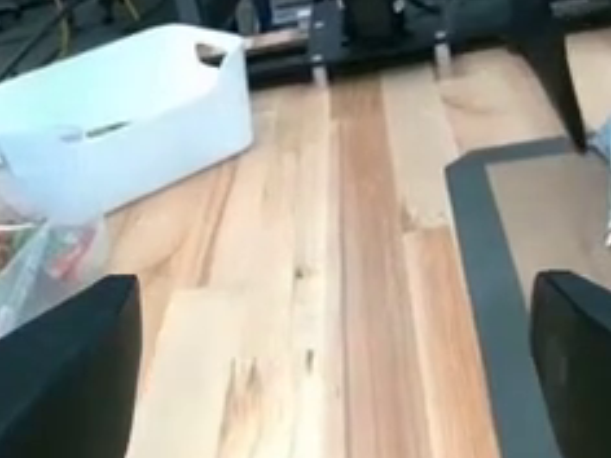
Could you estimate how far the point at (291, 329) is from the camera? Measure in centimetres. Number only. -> 41.6
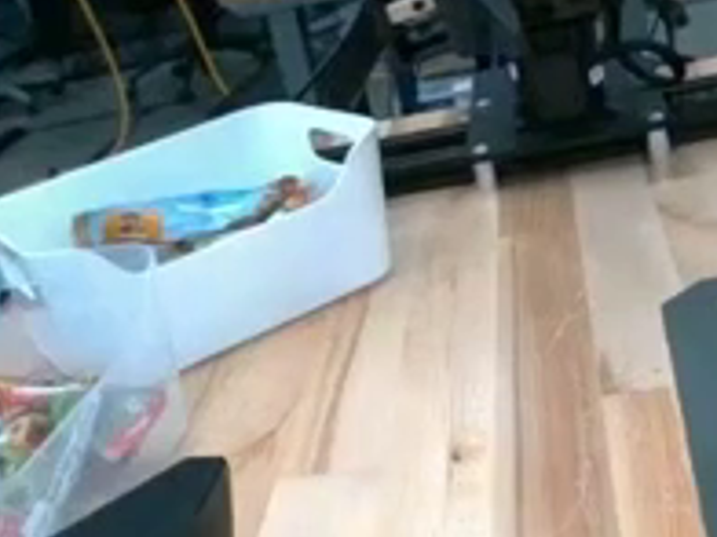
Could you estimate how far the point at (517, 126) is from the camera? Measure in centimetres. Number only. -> 73.1
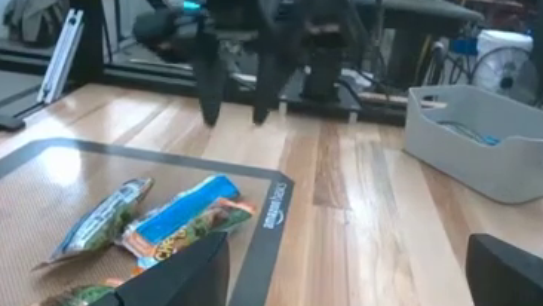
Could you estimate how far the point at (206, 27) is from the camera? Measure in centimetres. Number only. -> 41.1
